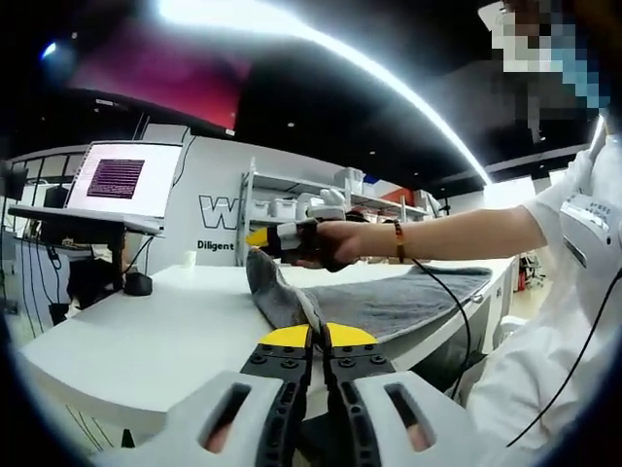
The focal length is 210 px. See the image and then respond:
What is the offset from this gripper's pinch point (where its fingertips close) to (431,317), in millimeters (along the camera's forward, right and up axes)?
(81, 145, -52)

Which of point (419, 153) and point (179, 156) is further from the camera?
point (419, 153)

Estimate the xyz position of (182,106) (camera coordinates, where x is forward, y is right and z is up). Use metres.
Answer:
(0.375, -0.344, 0.329)

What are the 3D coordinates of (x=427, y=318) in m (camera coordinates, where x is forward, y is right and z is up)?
(0.204, 0.134, -0.102)

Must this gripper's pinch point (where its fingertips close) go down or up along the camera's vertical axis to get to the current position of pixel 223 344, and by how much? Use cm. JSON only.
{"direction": "down", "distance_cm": 5.1}

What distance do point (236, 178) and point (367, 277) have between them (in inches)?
107.65

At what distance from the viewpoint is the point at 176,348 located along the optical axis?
124 millimetres

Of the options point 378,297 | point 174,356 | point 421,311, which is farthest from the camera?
point 378,297

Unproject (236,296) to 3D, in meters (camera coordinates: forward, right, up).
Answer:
(0.364, -0.151, -0.122)

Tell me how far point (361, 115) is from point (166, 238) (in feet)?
10.432

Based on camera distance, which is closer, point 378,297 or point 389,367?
point 389,367

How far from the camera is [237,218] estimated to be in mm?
2846

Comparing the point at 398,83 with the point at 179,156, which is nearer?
the point at 179,156

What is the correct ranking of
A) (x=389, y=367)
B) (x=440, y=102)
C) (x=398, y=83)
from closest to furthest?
(x=389, y=367), (x=398, y=83), (x=440, y=102)

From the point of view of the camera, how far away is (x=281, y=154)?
3.304 meters

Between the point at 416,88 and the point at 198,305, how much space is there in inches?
119.89

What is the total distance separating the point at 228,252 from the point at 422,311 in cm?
285.7

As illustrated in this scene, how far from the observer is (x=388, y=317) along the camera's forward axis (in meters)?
0.229

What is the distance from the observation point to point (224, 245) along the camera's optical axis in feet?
8.881

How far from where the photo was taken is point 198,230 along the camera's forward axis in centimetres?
250.8

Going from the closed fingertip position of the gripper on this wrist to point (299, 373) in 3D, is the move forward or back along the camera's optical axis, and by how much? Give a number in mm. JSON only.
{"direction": "back", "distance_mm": 60}

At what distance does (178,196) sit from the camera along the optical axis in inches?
92.02

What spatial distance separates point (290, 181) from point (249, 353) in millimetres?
2708

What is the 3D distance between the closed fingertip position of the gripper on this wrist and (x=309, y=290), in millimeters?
328

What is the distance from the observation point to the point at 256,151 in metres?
3.065

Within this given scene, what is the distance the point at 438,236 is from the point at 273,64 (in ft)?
7.909

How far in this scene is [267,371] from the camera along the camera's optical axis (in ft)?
0.211
